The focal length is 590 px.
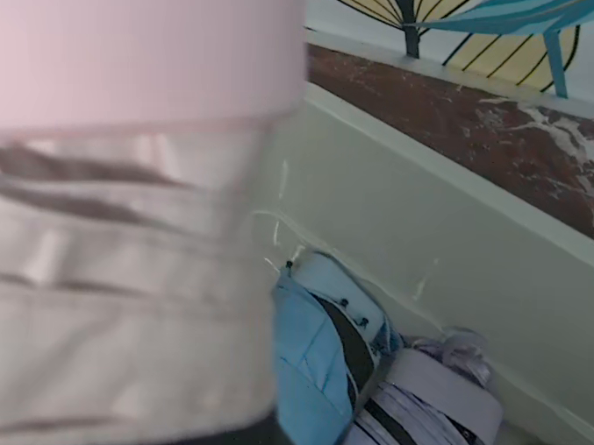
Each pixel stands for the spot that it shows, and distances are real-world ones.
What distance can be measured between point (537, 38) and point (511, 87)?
0.145 ft

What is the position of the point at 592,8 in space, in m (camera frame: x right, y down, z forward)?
(0.201, -0.149, 0.498)

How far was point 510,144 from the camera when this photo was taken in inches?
20.19

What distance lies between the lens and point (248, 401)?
69 millimetres

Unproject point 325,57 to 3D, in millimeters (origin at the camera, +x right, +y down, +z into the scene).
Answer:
(22, -132, 526)

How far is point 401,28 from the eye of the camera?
21.42 inches

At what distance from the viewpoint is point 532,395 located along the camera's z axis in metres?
0.381

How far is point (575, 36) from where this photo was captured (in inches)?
20.51

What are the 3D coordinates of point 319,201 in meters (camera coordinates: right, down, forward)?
(0.010, -0.013, 0.363)

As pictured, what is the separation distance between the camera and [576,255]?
0.984 ft

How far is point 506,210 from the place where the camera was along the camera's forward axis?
0.304 metres

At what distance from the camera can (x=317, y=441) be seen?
34.6 centimetres

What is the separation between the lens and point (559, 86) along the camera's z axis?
0.561m
